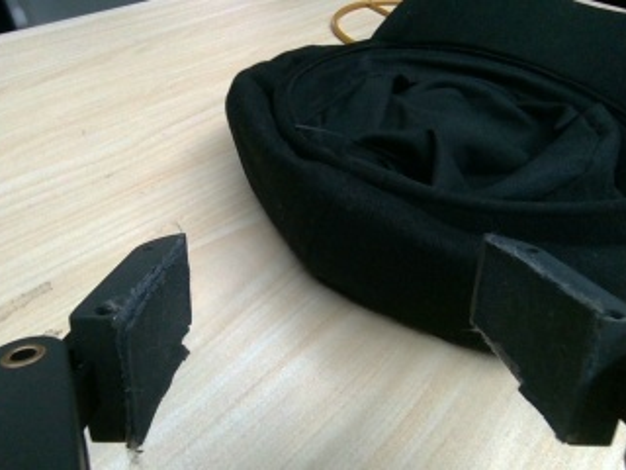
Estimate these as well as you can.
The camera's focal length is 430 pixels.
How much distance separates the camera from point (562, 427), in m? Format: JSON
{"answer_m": 0.077}
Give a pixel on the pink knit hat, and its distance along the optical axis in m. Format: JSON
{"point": null, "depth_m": null}
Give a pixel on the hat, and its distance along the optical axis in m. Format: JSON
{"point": [470, 165], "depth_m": 0.222}
